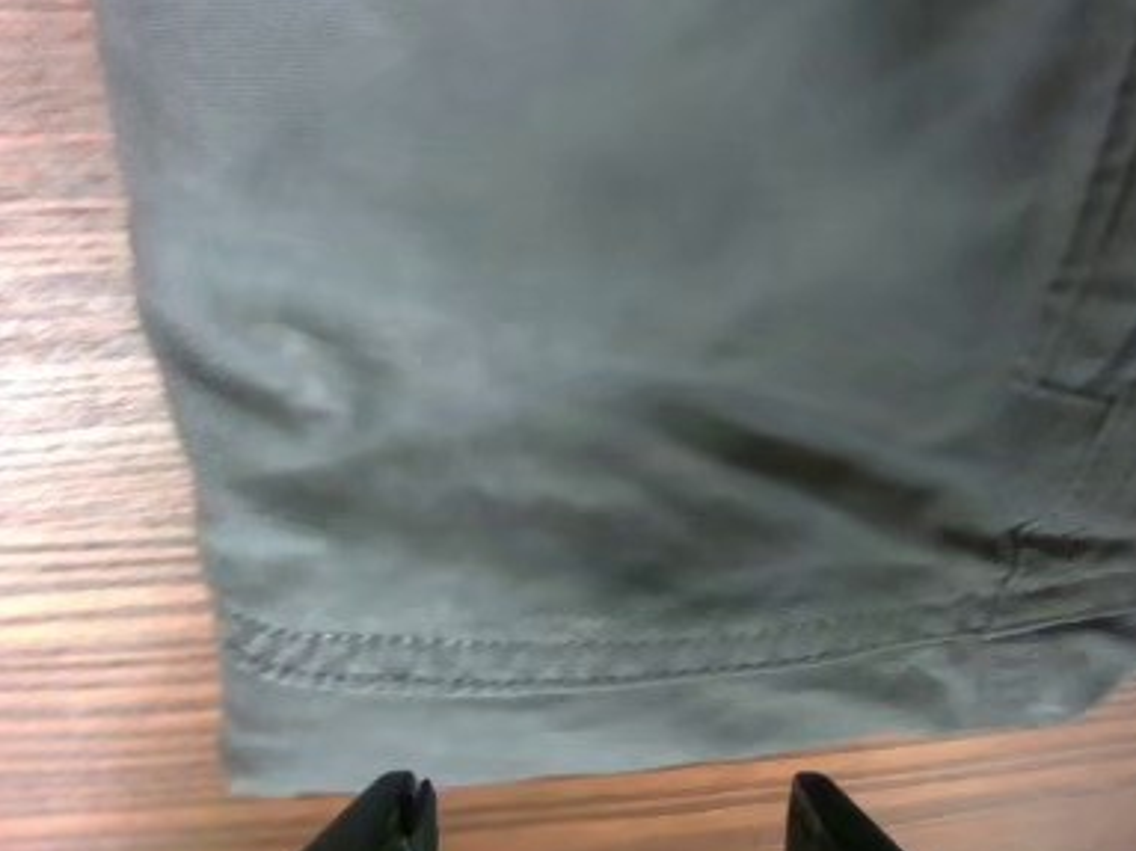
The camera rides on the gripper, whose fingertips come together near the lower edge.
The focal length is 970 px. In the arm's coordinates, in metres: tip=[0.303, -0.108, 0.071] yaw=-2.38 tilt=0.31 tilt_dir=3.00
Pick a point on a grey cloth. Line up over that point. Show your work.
Grey cloth: pixel (858, 339)
Going straight down, the gripper lands at: (514, 370)
Error right in the picture ≈ 0.060 m
Error up in the picture ≈ -0.001 m
Picture right, in the arm's axes = (cos(yaw), sin(yaw)) = (cos(-2.38), sin(-2.38)) = (-0.724, -0.690)
Picture up, in the arm's axes = (-sin(yaw), cos(yaw)) = (0.690, -0.724)
Move = error right * picture right + error up * picture up = 0.060 * (-0.724, -0.690) + (-0.001) * (0.690, -0.724) = (-0.044, -0.041) m
New position = tip + move = (0.303, -0.108) + (-0.044, -0.041) = (0.259, -0.149) m
Distance to move = sqrt((-0.044)^2 + (-0.041)^2) = 0.060 m
Lined up to begin with (within 0.02 m)? 0.060 >= 0.02, so no
